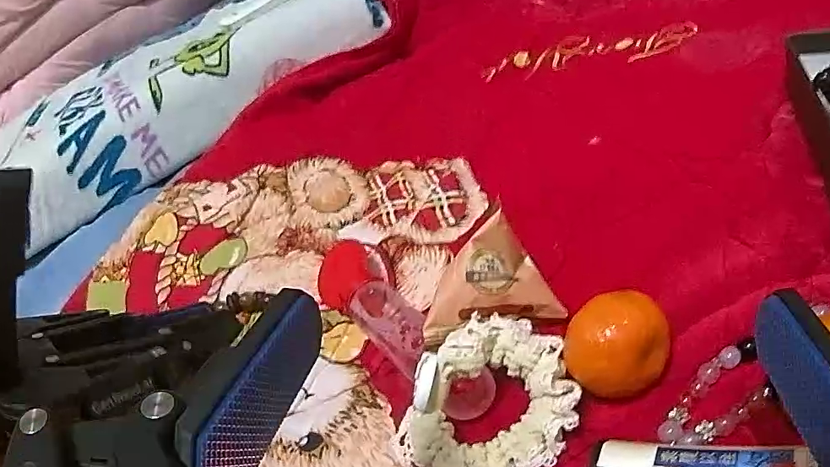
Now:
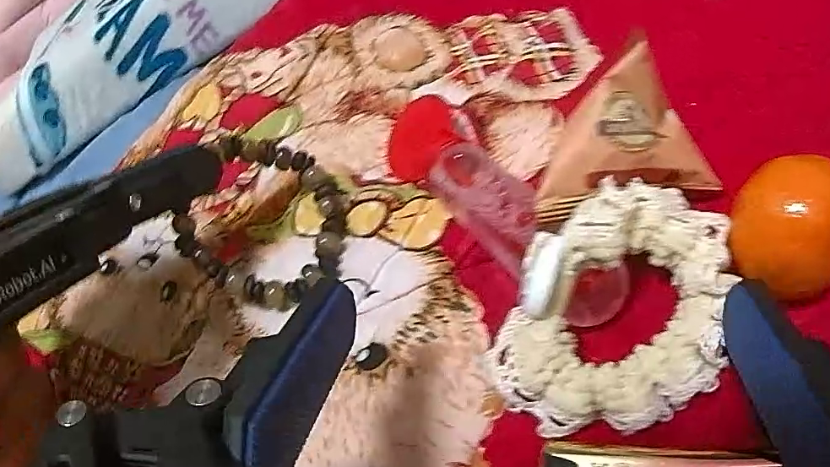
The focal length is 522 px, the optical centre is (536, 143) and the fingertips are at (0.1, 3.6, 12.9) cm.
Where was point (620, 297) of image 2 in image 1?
[488, 397]
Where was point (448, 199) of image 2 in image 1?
[364, 325]
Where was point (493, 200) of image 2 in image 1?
[396, 327]
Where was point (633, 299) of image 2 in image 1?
[498, 398]
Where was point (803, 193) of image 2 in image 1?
[611, 323]
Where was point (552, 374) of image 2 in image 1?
[436, 451]
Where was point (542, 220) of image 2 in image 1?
[428, 343]
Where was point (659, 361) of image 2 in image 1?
[513, 443]
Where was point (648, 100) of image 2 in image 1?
[506, 253]
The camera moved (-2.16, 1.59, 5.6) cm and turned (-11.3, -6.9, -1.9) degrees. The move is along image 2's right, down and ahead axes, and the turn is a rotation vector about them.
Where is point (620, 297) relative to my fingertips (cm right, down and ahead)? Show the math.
In image 1: (488, 397)
Lens distortion: too large to triangulate
Estimated depth ≈ 14.1 cm
Right of the camera = (x - centre x) · depth / focal length = (620 - 536) · 14.1 / 522 = 2.3 cm
Down from the camera = (y - centre y) · depth / focal length = (297 - 143) · 14.1 / 522 = 4.2 cm
From the fingertips = (right, down, depth) - fingertips = (2.3, 4.2, 14.1) - (0.1, 3.6, 12.9) = (2.2, 0.6, 1.2) cm
Between the fingers? maybe
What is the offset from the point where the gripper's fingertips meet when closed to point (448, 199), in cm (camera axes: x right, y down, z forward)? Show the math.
In image 1: (364, 325)
Lens distortion: too large to triangulate
Estimated depth ≈ 17.7 cm
Right of the camera = (x - centre x) · depth / focal length = (448 - 536) · 17.7 / 522 = -3.0 cm
Down from the camera = (y - centre y) · depth / focal length = (199 - 143) · 17.7 / 522 = 1.9 cm
From the fingertips = (right, down, depth) - fingertips = (-3.0, 1.9, 17.7) - (0.1, 3.6, 12.9) = (-3.1, -1.7, 4.8) cm
Between the fingers? no
